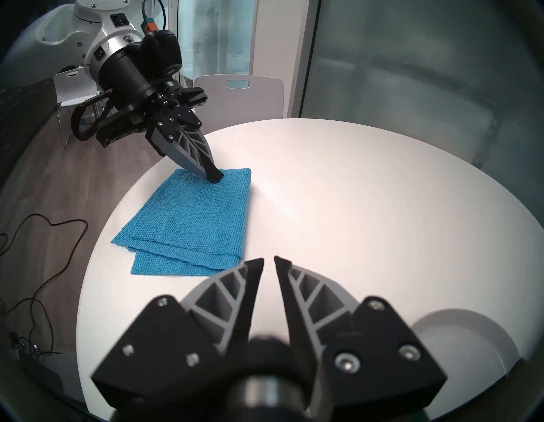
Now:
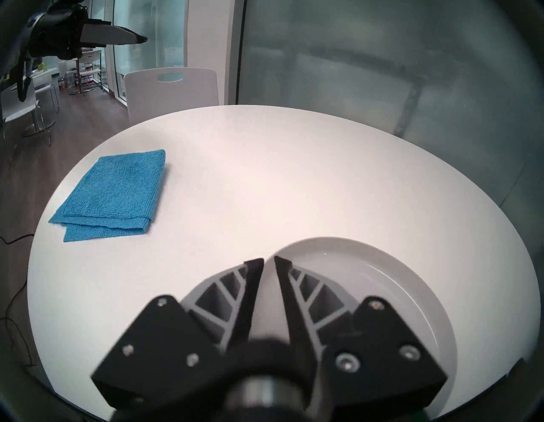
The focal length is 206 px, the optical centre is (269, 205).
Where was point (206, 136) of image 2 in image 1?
[285, 153]
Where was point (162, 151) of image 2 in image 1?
[249, 171]
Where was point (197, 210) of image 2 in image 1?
[291, 249]
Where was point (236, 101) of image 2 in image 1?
[300, 111]
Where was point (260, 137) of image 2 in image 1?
[343, 158]
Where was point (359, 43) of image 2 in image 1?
[439, 63]
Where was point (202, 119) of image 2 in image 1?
[277, 133]
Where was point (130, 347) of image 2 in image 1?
on the gripper
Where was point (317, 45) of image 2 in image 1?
[393, 60]
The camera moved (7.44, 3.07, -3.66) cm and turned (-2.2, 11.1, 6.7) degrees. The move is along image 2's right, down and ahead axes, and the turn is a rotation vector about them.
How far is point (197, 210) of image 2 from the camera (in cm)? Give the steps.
In image 1: (291, 249)
Lens distortion: small
Corrected for the turn = (291, 249) rotated by (2.2, -11.1, -6.7) degrees = (256, 240)
Shift in x = 256 - 197 = 59 px
Pixels from centre = 256 - 269 = -13 px
Depth = (focal length · move right - pixels from centre · move ahead) / shift = (206 · 7.44 - (-13) · (-3.66)) / 59 = (1532.64 - 47.58) / 59 = 1485.06 / 59 = 25.2 cm
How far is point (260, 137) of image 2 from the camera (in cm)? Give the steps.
In image 1: (343, 158)
Lens distortion: small
Corrected for the turn = (343, 158) rotated by (2.2, -11.1, -6.7) degrees = (295, 146)
Shift in x = 295 - 260 = 35 px
Pixels from centre = 295 - 269 = 26 px
Depth = (focal length · move right - pixels from centre · move ahead) / shift = (206 · 7.44 - 26 · (-3.66)) / 35 = (1532.64 - (-95.16)) / 35 = 1627.8 / 35 = 46.5 cm
